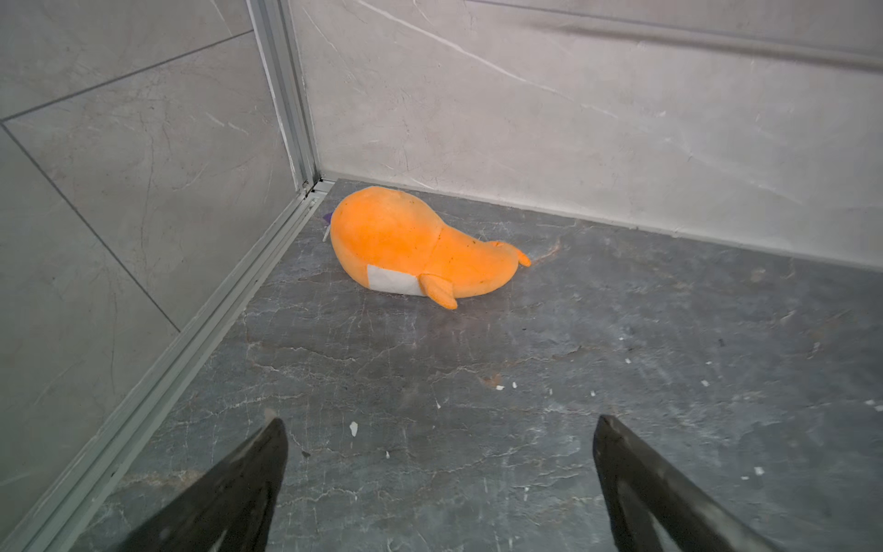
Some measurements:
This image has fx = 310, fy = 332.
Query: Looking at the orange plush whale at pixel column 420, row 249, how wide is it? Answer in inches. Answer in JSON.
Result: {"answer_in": 3.2}
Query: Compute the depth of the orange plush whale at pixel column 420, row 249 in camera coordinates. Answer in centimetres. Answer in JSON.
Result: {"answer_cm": 29.7}
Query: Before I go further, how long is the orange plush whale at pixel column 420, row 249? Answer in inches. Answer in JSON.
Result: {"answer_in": 7.0}
